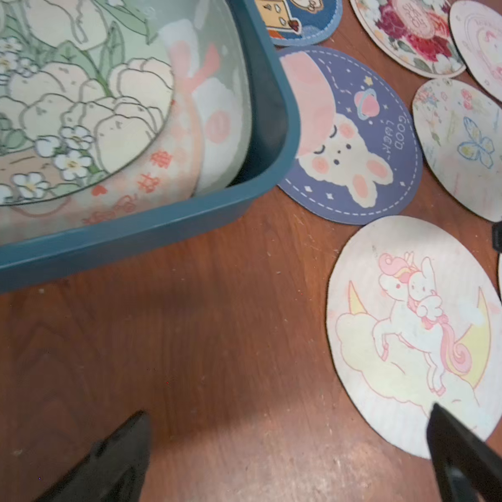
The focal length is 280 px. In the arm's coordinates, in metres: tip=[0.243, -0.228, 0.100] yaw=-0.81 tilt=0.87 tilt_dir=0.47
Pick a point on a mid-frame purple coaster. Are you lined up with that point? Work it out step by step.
Mid-frame purple coaster: at (352, 178)
Where the gripper would land if lowered vertically: (246, 394)
Offset right in the image ≈ 0.084 m
Offset up in the image ≈ 0.159 m
Image right, in the arm's axes = (cos(yaw), sin(yaw)) = (cos(-0.81), sin(-0.81)) = (0.689, -0.724)
Image up, in the arm's axes = (-sin(yaw), cos(yaw)) = (0.724, 0.689)
Move = offset right × image right + offset up × image up = 0.084 × (0.689, -0.724) + 0.159 × (0.724, 0.689) = (0.173, 0.049) m
Target = tip + move = (0.243, -0.228) + (0.173, 0.049) = (0.416, -0.179) m
Length of the move = √(0.173² + 0.049²) = 0.180 m
Lined up (within 0.02 m)? 0.180 ≥ 0.02, so no
